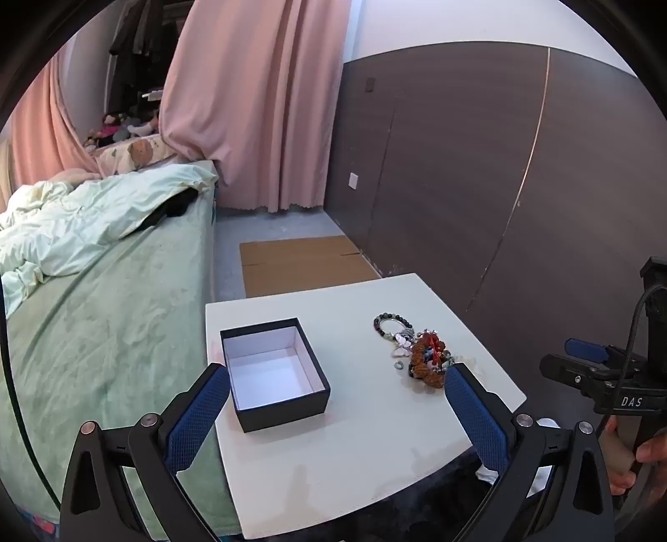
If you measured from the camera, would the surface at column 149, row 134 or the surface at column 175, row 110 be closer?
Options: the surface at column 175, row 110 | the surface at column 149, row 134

the surface at column 175, row 110

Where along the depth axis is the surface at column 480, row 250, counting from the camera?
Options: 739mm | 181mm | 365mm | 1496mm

739mm

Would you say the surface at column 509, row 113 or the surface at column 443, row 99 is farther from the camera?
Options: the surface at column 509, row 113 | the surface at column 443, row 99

the surface at column 443, row 99

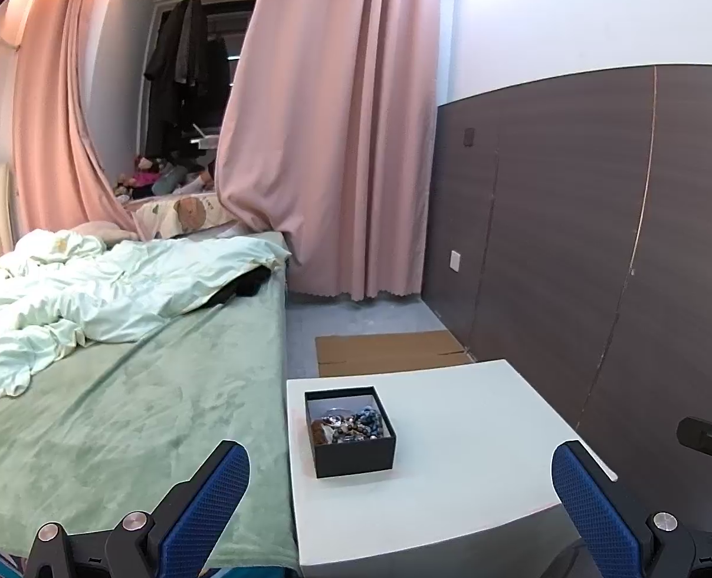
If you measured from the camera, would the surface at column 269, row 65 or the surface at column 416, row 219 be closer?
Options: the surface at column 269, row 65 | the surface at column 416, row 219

the surface at column 269, row 65

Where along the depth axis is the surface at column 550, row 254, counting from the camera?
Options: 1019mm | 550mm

1019mm

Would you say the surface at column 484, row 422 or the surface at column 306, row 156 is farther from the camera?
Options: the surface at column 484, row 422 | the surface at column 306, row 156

the surface at column 306, row 156

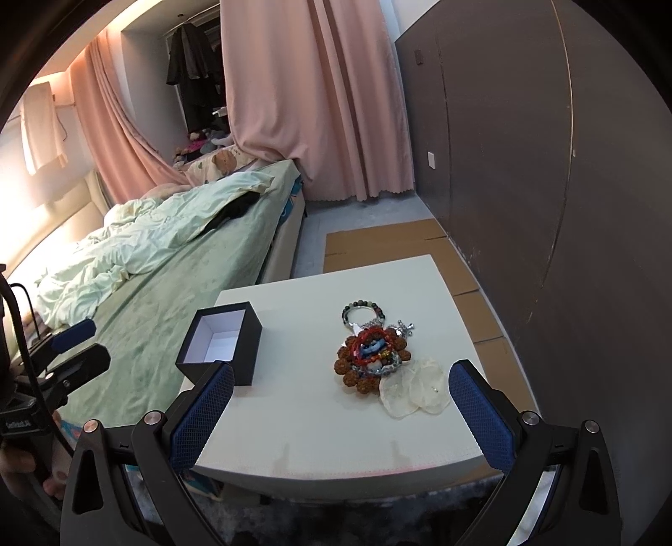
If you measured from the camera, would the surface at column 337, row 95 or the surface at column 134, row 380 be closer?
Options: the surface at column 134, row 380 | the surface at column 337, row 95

the surface at column 134, row 380

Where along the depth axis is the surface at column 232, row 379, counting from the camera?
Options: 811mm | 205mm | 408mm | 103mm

103mm

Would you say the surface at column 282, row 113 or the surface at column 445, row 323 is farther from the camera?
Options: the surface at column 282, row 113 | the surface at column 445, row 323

the surface at column 282, row 113

